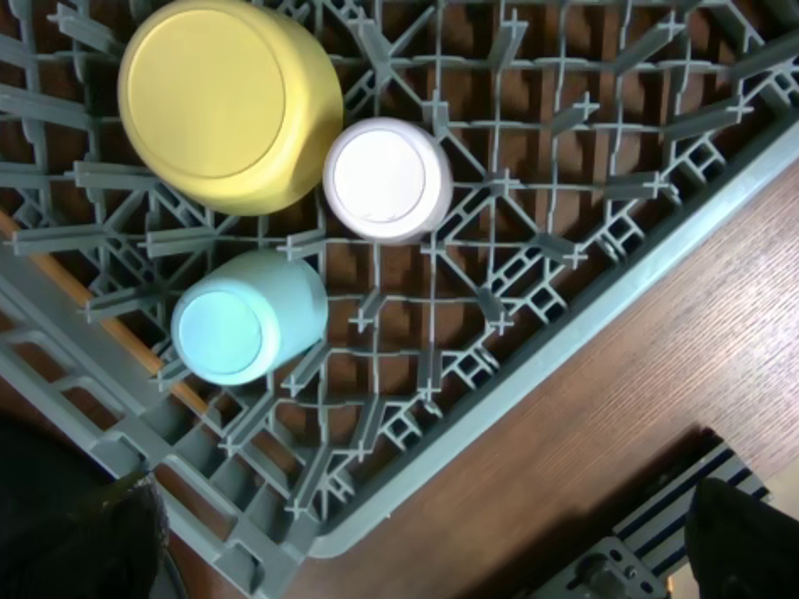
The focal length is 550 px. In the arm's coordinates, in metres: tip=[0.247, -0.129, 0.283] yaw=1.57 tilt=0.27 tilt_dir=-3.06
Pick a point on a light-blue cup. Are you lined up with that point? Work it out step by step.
Light-blue cup: at (249, 318)
Spot straight below the gripper: (434, 287)
Offset right in the picture ≈ -0.093 m
Offset up in the picture ≈ -0.003 m
Picture right, in the arm's axes = (cos(yaw), sin(yaw)) = (cos(1.57), sin(1.57)) = (0.001, 1.000)
Picture up, in the arm's axes = (-sin(yaw), cos(yaw)) = (-1.000, 0.001)
Move = offset right × picture right + offset up × picture up = -0.093 × (0.001, 1.000) + (-0.003) × (-1.000, 0.001) = (0.003, -0.093) m
Goal = tip + move = (0.247, -0.129) + (0.003, -0.093) = (0.250, -0.222) m
Length of the move = √(0.003² + (-0.093)²) = 0.093 m
Lined up (within 0.02 m)? 0.093 ≥ 0.02, so no
